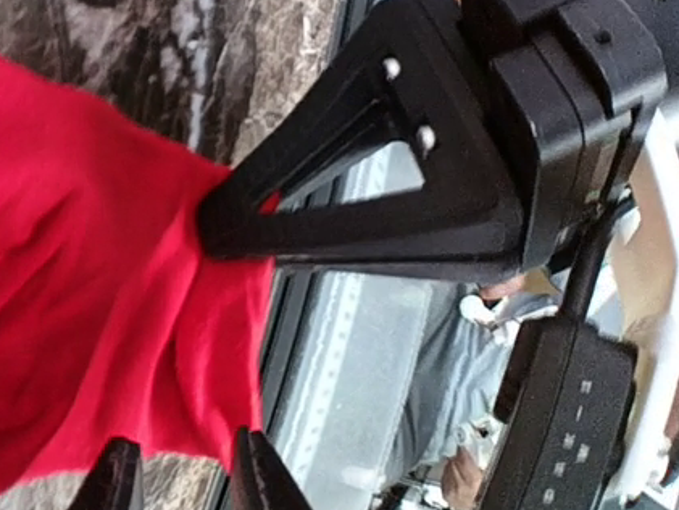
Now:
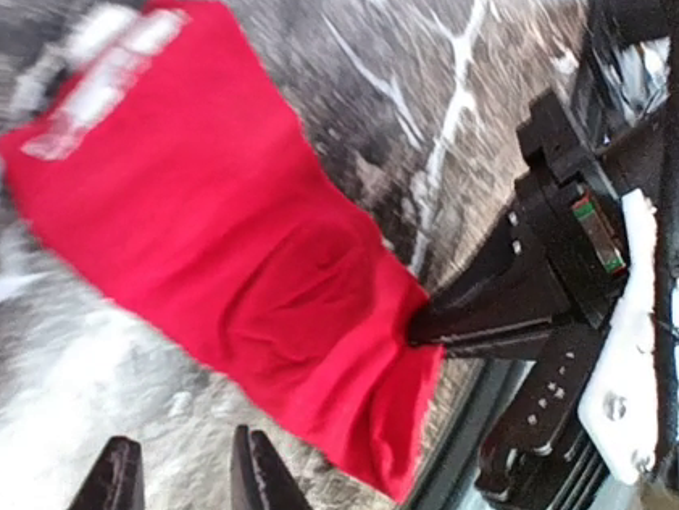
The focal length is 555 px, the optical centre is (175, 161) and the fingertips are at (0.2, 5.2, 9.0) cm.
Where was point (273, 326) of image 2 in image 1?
out of view
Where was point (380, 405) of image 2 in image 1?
[194, 368]
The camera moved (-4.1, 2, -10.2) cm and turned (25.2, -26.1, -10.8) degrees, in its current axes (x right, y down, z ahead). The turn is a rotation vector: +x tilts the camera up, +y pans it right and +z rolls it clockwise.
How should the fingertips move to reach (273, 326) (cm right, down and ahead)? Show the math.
Same point in image 1: out of view, so can't triangulate
Estimated depth ≈ 17.1 cm
Right of the camera ≈ 3.1 cm
Down from the camera ≈ 5.3 cm
From the fingertips = (right, down, depth) - fingertips = (3.1, 5.3, 17.1) - (0.2, 5.2, 9.0) = (2.9, 0.1, 8.1) cm
Is that point where the fingertips would close? no
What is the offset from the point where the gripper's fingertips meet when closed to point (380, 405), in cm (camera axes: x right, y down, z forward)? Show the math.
Same point in image 1: (194, 368)
Lens distortion: large, but it mostly cancels out here
With the camera's turn undone = (194, 368) rotated by (-25.2, 26.1, 10.8) degrees = (440, 827)
Parallax in y = 827 - 405 = 422 px
Pixels from centre = 827 - 161 = 666 px
Depth = (focal length × move down - pixels from centre × move ahead) / parallax = (555 × 2 - 666 × (-10.2)) / 422 = (1110 - (-6793.2)) / 422 = 7903.2 / 422 = 18.7 cm
Right of the camera ≈ 7.8 cm
Down from the camera ≈ 9.3 cm
From the fingertips = (right, down, depth) - fingertips = (7.8, 9.3, 18.7) - (0.2, 5.2, 9.0) = (7.6, 4.1, 9.7) cm
Is that point where the fingertips would close? no
